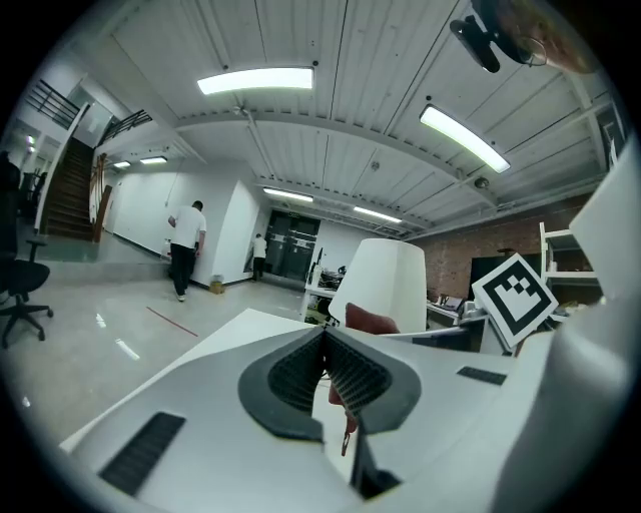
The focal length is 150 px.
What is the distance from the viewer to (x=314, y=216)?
464.6cm

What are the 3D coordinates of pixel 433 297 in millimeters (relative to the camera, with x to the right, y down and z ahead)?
(2702, 1025, 3111)

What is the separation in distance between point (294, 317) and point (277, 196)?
3277 millimetres

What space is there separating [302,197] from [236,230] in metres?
1.685

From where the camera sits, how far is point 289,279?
4597mm

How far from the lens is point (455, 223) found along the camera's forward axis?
273.3 centimetres

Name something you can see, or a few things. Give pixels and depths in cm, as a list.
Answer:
- person [186,245]: 175.6 cm

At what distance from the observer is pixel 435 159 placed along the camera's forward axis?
1.604 metres

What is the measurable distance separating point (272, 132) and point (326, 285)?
2462mm

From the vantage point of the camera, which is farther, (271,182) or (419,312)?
(271,182)

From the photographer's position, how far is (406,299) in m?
0.228

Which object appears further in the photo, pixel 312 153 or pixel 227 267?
pixel 227 267

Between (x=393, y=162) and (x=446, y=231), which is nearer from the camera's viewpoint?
(x=393, y=162)

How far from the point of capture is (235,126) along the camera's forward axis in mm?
1791

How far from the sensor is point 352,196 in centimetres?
352.7

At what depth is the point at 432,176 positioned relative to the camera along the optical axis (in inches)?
81.21

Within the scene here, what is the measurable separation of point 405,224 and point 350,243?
1780 millimetres

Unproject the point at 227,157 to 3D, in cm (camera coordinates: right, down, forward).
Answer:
(-202.6, -210.6, 264.1)
